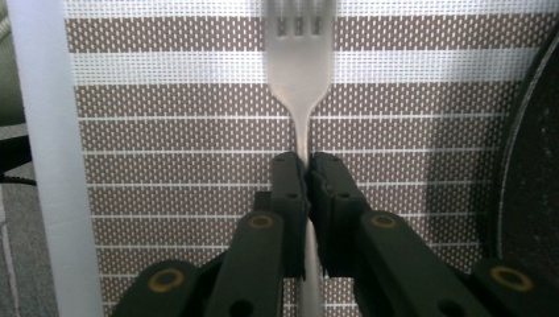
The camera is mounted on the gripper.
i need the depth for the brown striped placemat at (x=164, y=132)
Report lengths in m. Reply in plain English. That's 0.107 m.
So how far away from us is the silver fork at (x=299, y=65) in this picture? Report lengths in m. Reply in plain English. Close to 0.100 m.
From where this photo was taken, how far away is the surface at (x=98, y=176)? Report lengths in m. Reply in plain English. 0.111 m, roughly.
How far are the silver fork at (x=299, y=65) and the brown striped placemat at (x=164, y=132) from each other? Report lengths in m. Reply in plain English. They're about 0.056 m apart.
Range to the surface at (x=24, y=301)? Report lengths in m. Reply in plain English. Approximately 0.755 m.
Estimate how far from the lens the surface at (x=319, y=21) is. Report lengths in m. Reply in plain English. That's 0.098 m.
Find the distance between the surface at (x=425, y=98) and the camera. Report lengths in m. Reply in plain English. Maybe 0.104 m.
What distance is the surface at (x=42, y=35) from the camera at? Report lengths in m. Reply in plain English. Depth: 0.101 m.
